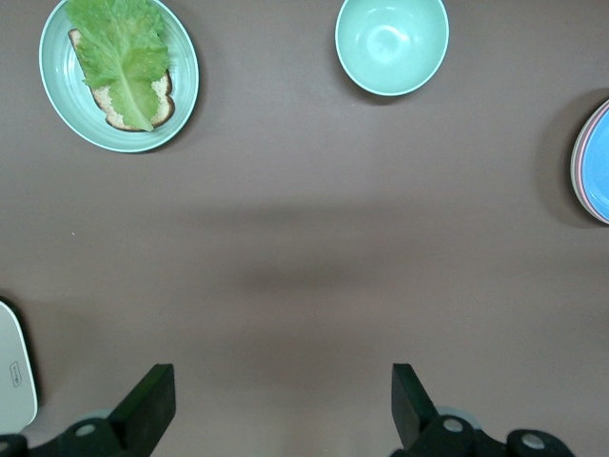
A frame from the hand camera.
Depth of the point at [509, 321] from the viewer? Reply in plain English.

The depth of the point at [509, 321] is 58.0 centimetres.

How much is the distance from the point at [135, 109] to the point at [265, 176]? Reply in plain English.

From the point at [135, 109] to the point at [265, 176] it is 18.4 centimetres.

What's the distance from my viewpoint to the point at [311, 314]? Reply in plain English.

The point at [311, 314] sits 57.2 centimetres from the camera.

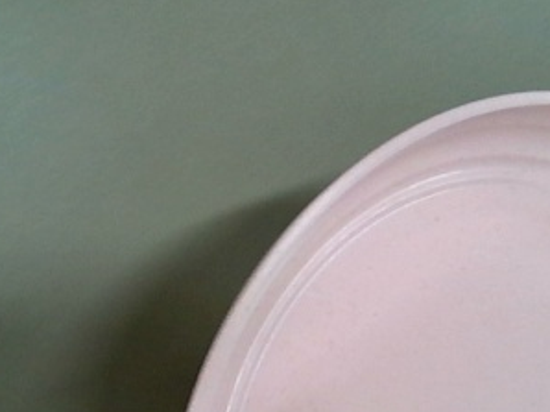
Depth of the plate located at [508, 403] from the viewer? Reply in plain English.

The depth of the plate located at [508, 403] is 19.3 centimetres.

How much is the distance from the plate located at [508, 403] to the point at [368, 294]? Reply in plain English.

From the plate located at [508, 403] to the point at [368, 294] it is 5.5 centimetres.

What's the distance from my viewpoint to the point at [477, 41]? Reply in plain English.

The point at [477, 41] sits 30.2 centimetres from the camera.

